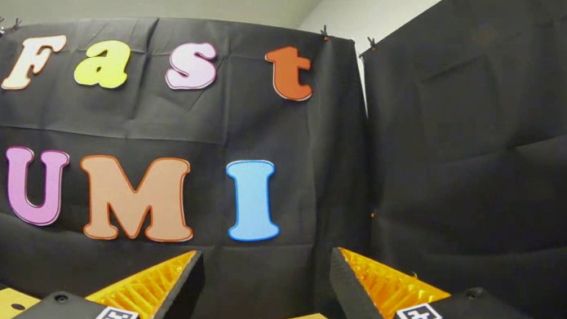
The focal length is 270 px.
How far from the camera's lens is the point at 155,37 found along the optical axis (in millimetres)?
1007

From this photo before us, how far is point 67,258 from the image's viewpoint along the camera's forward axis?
0.610 meters

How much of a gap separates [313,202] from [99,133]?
2.854 feet

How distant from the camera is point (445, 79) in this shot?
3.238 feet

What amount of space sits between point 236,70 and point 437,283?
1.289 metres

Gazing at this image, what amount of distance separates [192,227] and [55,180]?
525mm

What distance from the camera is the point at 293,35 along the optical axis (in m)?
1.329

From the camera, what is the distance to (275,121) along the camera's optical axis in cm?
110.8

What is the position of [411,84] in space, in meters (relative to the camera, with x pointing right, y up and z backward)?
(0.632, 0.409, -1.166)

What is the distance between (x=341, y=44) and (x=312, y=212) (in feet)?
3.679

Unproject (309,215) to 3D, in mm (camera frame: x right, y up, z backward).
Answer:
(105, -248, -1033)

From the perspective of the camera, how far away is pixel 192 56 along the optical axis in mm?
1049

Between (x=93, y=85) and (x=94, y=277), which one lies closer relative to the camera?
(x=94, y=277)

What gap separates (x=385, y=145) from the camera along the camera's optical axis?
1243 mm

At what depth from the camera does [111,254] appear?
0.693 meters

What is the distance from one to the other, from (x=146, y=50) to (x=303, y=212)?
102.3cm

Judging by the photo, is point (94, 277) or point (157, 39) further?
point (157, 39)

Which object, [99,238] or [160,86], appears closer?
[99,238]

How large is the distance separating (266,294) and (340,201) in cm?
53.0

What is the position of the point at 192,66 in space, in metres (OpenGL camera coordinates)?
(-0.382, 0.451, -1.036)

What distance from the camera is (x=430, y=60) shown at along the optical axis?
42.02 inches
